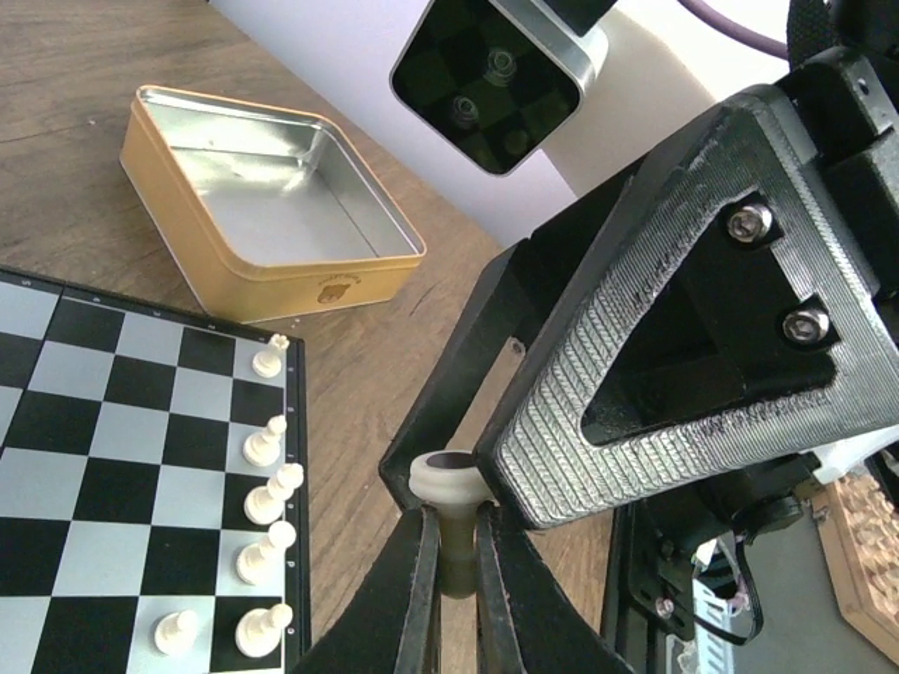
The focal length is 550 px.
Input: What distance separates the board at (128, 465) from the empty gold tin at (268, 211)?
A) 3 centimeters
B) 27 centimeters
C) 13 centimeters
D) 6 centimeters
Output: B
Input: To pick up the empty gold tin, how wide is it across?
A) 49 centimeters
B) 72 centimeters
C) 22 centimeters
D) 33 centimeters
Output: C
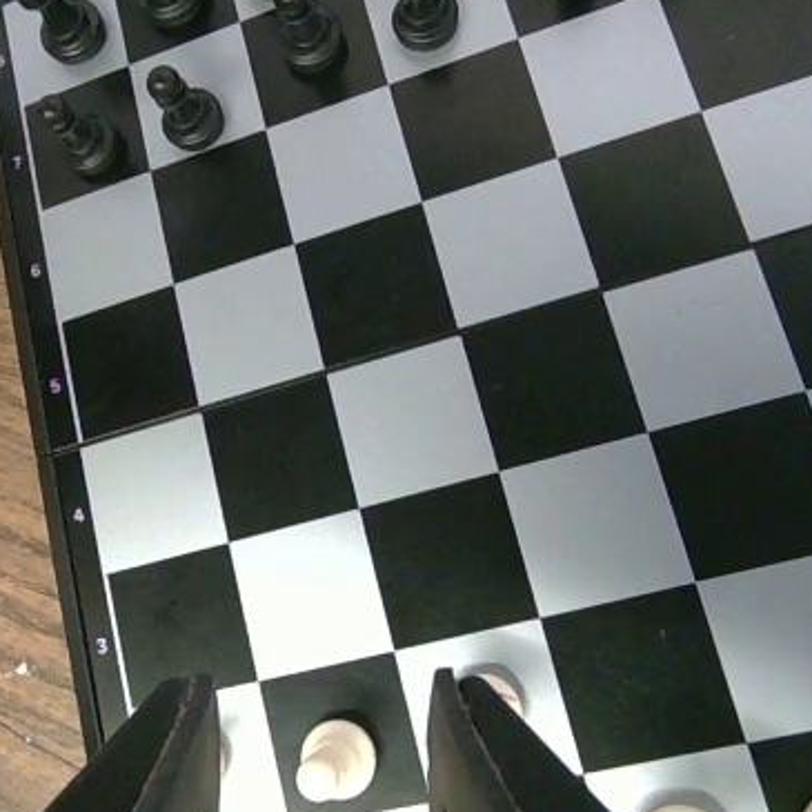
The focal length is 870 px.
Input: What distance separates the board at (601, 394) from the white pawn at (332, 757)?
A) 41 centimeters
B) 9 centimeters
C) 20 centimeters
D) 84 centimeters
Output: B
